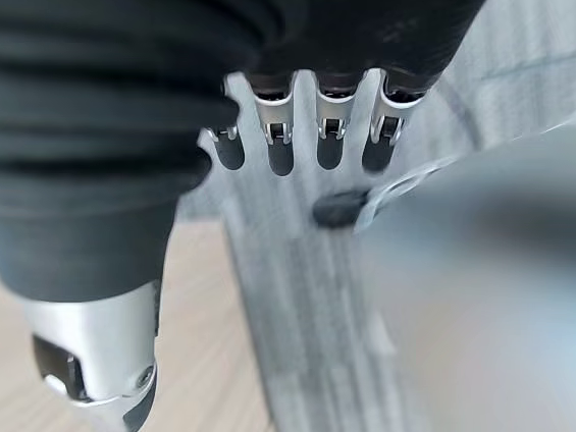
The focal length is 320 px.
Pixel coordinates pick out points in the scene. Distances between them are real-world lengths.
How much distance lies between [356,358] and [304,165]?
15.83 inches

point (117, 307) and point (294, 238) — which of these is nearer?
point (117, 307)

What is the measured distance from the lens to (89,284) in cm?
5.9

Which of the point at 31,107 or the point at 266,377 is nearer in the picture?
the point at 31,107

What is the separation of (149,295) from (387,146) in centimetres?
13.3

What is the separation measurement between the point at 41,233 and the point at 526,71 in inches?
28.70

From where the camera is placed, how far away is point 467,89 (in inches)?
23.08

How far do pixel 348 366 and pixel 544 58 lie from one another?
651 mm

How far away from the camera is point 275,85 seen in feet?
0.396

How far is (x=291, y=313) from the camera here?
25.20 inches

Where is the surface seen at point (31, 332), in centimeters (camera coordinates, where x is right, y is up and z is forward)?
(-5.6, -2.5, 6.5)

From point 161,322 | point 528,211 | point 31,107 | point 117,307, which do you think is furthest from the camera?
point 161,322

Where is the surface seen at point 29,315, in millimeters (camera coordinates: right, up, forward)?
(-53, -20, 62)

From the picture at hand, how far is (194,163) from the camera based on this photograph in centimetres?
6.6

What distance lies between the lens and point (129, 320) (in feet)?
0.228

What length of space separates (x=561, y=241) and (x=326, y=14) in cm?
15.7

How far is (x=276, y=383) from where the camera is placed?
65.3 centimetres

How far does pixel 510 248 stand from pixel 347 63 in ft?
0.469

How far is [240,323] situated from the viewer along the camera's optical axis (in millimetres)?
619

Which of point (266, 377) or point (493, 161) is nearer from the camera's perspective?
point (493, 161)

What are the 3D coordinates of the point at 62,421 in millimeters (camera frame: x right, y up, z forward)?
(-170, -155, 222)

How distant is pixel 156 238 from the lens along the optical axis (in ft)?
0.218

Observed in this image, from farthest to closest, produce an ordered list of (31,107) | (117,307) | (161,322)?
(161,322), (117,307), (31,107)
